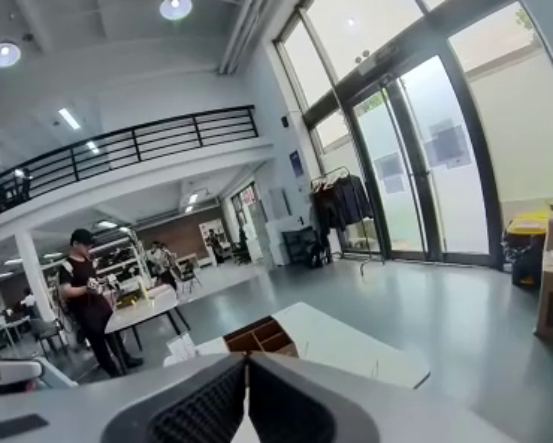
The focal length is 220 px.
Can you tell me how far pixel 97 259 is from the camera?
3.38m

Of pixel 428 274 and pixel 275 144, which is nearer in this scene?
pixel 428 274

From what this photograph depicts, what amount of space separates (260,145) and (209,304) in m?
3.29

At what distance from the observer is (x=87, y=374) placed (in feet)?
6.07

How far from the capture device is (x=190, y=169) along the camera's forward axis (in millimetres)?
4000

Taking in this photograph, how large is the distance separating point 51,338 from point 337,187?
18.515 feet

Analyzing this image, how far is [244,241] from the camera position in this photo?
5.95 metres

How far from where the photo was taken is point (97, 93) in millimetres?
3587

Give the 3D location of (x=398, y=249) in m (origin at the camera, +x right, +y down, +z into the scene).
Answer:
(1.791, 0.375, 3.128)

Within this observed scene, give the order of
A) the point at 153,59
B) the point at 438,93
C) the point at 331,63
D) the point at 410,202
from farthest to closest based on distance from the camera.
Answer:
the point at 153,59
the point at 331,63
the point at 410,202
the point at 438,93

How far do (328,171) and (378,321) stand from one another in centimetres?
279.2

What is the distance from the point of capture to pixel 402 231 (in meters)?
3.00

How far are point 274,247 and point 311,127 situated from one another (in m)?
2.53

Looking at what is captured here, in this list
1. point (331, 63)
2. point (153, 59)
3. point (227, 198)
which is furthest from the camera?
point (227, 198)

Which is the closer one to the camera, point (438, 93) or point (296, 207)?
point (438, 93)

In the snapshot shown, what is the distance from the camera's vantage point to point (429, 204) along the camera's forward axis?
252.3 centimetres

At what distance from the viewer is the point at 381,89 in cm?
262.3

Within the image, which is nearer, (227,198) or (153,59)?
(153,59)

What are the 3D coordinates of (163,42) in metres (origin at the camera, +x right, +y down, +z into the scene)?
(-2.393, -4.106, 4.062)

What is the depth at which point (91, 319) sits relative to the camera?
1.68 meters

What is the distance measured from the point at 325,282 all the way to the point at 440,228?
1.69 metres

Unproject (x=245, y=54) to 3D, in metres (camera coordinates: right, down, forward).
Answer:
(-0.587, -3.673, 4.403)

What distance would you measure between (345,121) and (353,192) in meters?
1.06
